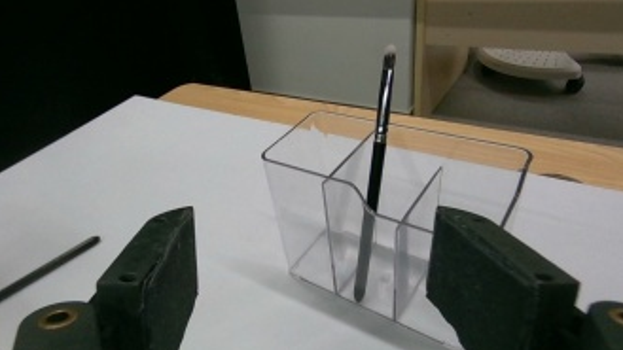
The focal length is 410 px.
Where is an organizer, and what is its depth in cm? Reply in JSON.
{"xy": [462, 173], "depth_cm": 22.6}
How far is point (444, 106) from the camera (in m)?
1.628
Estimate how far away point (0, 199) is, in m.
0.448
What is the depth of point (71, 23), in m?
1.177
